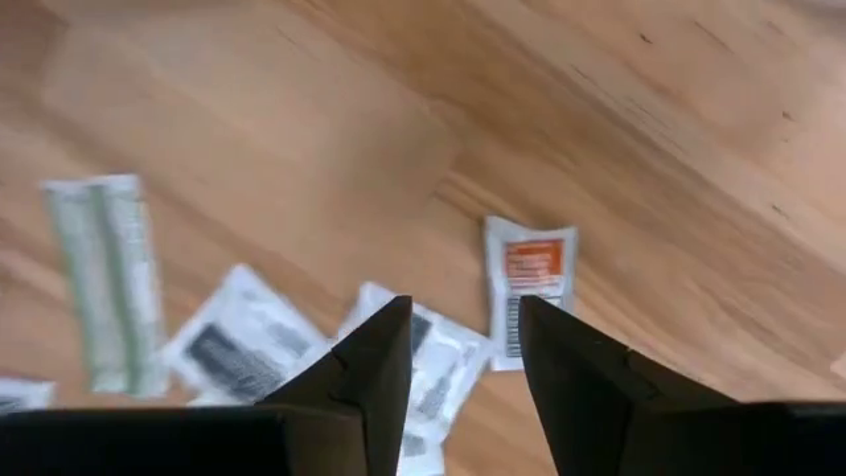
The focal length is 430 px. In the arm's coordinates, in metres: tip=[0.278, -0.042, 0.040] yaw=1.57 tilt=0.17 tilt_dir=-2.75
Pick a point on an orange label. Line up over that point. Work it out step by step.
Orange label: at (532, 279)
Spot straight below the gripper: (466, 262)
Offset right in the image ≈ 0.025 m
Offset up in the image ≈ -0.007 m
Image right, in the arm's axes = (cos(yaw), sin(yaw)) = (cos(1.57), sin(1.57)) = (0.001, 1.000)
Image up, in the arm's axes = (-sin(yaw), cos(yaw)) = (-1.000, 0.001)
Move = offset right × image right + offset up × image up = 0.025 × (0.001, 1.000) + (-0.007) × (-1.000, 0.001) = (0.007, 0.025) m
Target = tip + move = (0.278, -0.042) + (0.007, 0.025) = (0.285, -0.017) m
Length of the move = √(0.007² + 0.025²) = 0.026 m
Lined up already (within 0.02 m)? 0.026 ≥ 0.02, so no
